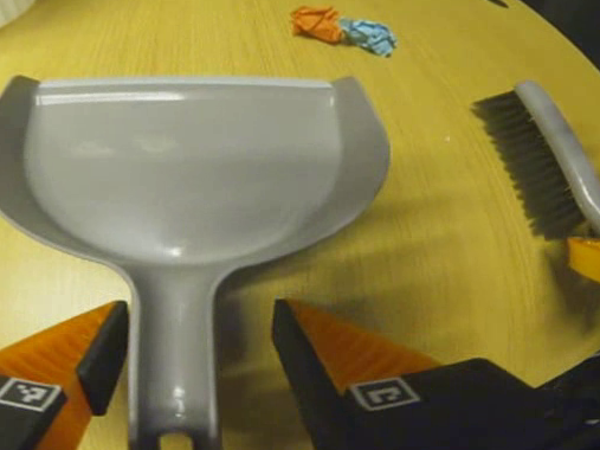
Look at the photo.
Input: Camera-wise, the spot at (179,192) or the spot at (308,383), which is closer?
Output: the spot at (308,383)
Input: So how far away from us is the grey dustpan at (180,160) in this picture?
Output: 172 millimetres
